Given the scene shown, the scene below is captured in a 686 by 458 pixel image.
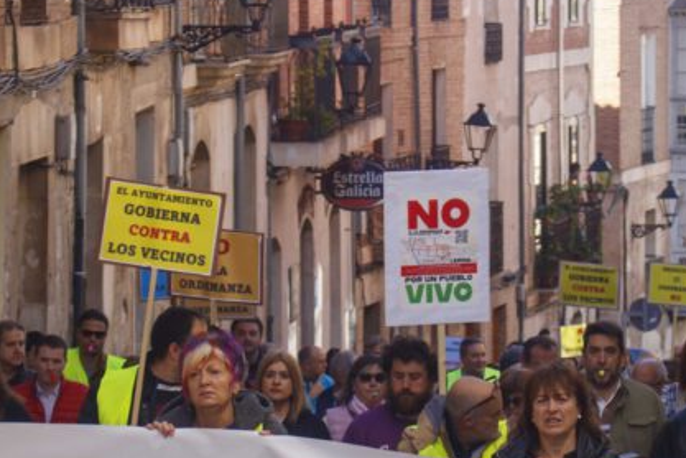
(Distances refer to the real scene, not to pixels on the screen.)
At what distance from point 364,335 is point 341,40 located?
5.42 m

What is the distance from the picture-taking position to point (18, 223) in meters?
20.6

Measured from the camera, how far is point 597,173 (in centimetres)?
4951

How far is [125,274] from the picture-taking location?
2489 cm

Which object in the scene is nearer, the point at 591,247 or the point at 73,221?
the point at 73,221

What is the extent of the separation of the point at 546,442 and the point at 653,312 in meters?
38.5

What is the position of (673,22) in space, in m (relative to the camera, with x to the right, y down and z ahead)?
(7.04, -4.39, 58.79)

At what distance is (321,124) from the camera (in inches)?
1329

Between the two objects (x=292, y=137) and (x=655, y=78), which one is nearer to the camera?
(x=292, y=137)

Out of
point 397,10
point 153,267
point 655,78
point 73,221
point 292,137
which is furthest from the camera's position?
point 655,78

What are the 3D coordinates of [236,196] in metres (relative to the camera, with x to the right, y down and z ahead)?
(-1.18, -0.35, 30.31)

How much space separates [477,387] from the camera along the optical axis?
9557 millimetres

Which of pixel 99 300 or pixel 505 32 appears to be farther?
pixel 505 32

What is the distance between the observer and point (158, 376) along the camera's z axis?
425 inches

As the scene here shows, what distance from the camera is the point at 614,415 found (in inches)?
415

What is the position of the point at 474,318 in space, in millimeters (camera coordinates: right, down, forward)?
(957, 652, 20006)

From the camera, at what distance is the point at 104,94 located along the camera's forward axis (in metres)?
23.4

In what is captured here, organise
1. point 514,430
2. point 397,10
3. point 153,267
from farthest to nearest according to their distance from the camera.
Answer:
1. point 397,10
2. point 153,267
3. point 514,430

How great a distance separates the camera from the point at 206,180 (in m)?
29.3

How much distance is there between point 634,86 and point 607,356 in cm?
4603

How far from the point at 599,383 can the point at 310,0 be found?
26.1 m

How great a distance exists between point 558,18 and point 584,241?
4.90m

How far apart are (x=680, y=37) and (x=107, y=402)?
4896 centimetres
